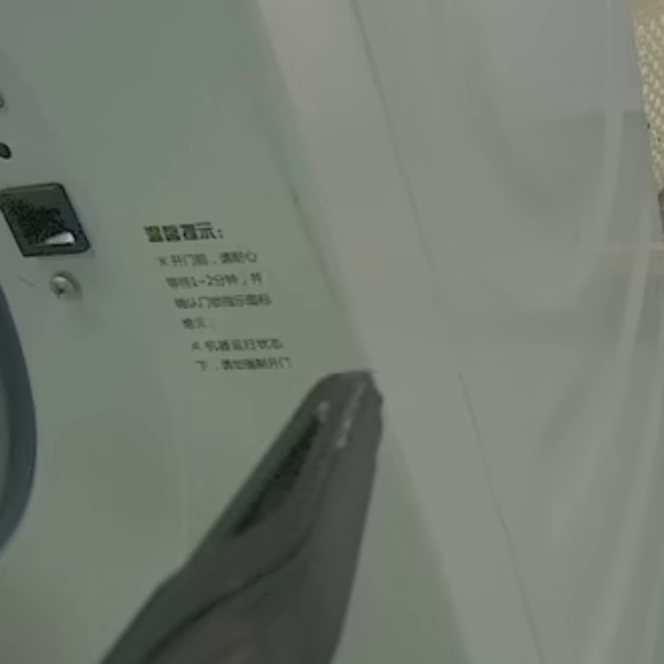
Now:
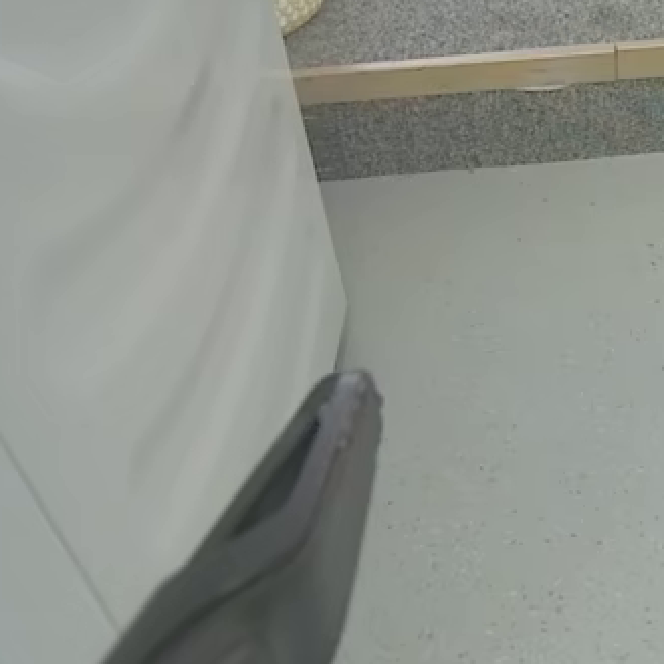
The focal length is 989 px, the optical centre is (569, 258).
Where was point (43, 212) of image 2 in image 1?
[543, 392]
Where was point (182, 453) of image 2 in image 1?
[604, 596]
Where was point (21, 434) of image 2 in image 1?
[527, 574]
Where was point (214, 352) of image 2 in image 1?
[623, 506]
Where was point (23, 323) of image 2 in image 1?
[532, 483]
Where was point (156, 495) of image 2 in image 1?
[590, 632]
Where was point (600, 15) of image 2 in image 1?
out of view
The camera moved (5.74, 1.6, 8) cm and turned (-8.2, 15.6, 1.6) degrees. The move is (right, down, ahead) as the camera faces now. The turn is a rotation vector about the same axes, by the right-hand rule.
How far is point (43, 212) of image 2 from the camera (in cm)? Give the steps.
Match in image 1: (543, 392)
Lens distortion: small
Corrected for the turn = (543, 392) rotated by (8.2, -15.6, -1.6) degrees = (268, 256)
Shift in x = 268 - 43 = 225 px
Pixels from centre = 268 - 569 = -301 px
Depth = (focal length * move right - pixels from centre * move ahead) / shift = (989 * 5.74 - (-301) * 8) / 225 = (5676.86 - (-2408)) / 225 = 8084.86 / 225 = 35.9 cm
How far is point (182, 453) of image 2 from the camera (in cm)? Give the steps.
Match in image 1: (604, 596)
Lens distortion: small
Corrected for the turn = (604, 596) rotated by (8.2, -15.6, -1.6) degrees = (341, 453)
Shift in x = 341 - 182 = 159 px
Pixels from centre = 341 - 569 = -228 px
Depth = (focal length * move right - pixels from centre * move ahead) / shift = (989 * 5.74 - (-228) * 8) / 159 = (5676.86 - (-1824)) / 159 = 7500.86 / 159 = 47.2 cm
